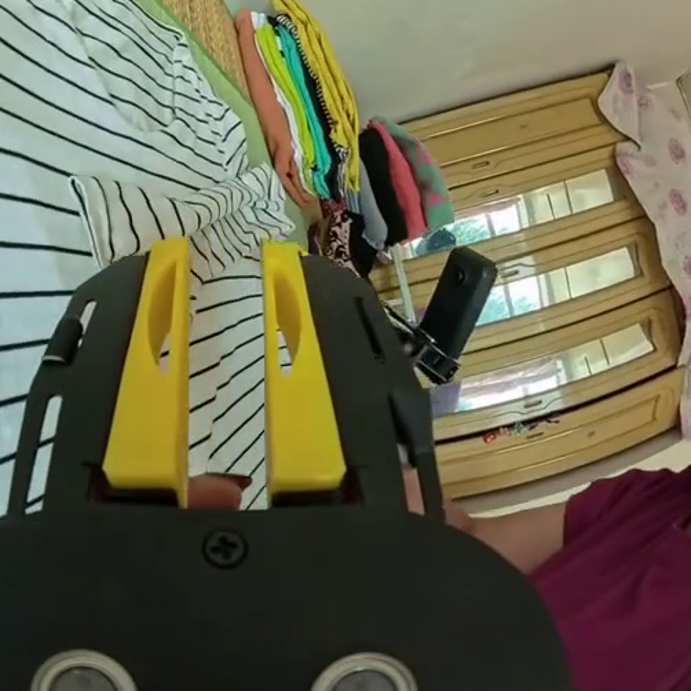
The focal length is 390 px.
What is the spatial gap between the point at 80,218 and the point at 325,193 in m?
0.702

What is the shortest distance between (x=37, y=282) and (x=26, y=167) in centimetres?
5.7

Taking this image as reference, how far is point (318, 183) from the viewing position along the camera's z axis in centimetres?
73.9

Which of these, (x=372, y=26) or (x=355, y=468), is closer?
(x=355, y=468)

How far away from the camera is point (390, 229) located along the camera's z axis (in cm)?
122.6

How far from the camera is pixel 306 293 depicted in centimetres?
10.0

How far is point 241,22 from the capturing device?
0.571m

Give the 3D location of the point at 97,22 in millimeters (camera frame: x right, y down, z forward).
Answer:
(-164, -226, 168)

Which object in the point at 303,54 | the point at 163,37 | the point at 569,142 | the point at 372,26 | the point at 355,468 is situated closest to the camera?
the point at 355,468

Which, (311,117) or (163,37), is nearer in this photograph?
(163,37)

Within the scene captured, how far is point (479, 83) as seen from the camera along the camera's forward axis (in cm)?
134.0

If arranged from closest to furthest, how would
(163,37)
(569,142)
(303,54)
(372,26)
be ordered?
(163,37)
(303,54)
(372,26)
(569,142)

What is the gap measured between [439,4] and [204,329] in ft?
3.447

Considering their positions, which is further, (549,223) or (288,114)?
(549,223)

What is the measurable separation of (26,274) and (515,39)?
153.6cm

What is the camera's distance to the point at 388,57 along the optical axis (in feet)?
3.213

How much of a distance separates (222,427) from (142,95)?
278mm

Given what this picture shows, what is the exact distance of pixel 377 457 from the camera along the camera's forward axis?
76mm

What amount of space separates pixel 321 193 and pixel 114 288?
2.559 feet

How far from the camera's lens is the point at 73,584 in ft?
0.137

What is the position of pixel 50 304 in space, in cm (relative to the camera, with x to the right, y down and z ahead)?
(-13.1, -1.3, 13.9)

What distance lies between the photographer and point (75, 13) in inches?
5.75

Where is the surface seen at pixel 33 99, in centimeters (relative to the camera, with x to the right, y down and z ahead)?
(-15.2, -12.0, 12.2)
